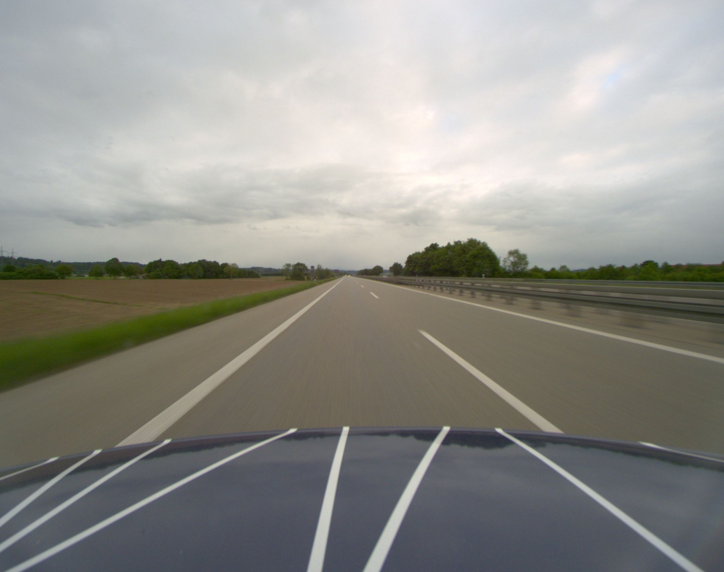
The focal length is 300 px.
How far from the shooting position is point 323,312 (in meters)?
13.4

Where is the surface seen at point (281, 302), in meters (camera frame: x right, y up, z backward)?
(-5.31, -1.04, -19.10)

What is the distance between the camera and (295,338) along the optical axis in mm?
8049

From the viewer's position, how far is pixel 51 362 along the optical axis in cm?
509

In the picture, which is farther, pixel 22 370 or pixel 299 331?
pixel 299 331

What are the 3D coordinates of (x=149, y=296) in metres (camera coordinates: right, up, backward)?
(-35.48, -1.84, -47.69)

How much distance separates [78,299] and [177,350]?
4999 centimetres

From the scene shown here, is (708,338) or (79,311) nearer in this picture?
(708,338)

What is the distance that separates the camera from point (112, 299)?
134ft

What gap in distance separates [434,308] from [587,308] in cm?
579

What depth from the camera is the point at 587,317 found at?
11554 mm

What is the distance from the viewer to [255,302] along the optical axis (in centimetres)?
1660

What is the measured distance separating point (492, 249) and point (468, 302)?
5272 centimetres

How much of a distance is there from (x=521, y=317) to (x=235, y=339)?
954 centimetres

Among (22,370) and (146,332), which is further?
(146,332)

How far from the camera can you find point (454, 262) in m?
79.8

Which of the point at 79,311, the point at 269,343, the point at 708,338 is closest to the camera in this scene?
the point at 269,343

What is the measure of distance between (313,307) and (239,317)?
4.09 metres

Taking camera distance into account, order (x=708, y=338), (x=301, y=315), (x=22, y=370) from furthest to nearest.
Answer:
(x=301, y=315) > (x=708, y=338) > (x=22, y=370)

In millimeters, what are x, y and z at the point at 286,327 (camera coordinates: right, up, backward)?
(-2486, -1360, -9664)

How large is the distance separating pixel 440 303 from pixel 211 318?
1116cm

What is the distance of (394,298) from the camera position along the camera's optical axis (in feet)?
65.6

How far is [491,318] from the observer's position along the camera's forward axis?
10799 mm
